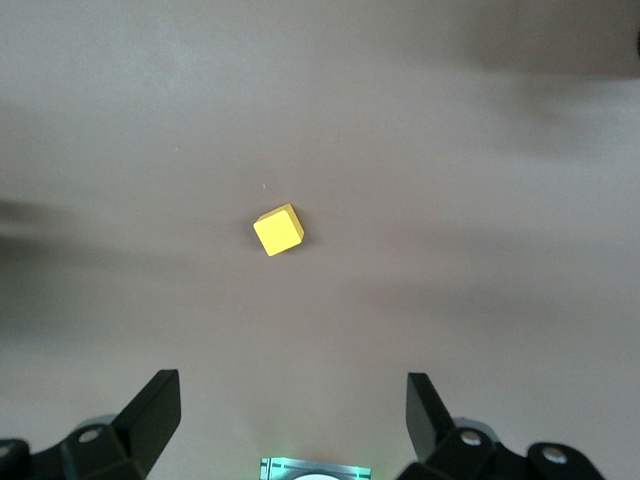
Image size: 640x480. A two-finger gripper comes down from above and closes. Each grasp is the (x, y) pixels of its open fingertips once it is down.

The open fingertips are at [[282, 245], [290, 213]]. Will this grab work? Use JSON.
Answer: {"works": false, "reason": "too_narrow"}

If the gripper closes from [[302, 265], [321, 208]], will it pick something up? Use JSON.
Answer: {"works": false, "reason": "slips"}

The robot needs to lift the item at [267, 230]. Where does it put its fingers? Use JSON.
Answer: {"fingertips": [[267, 203], [295, 251]]}

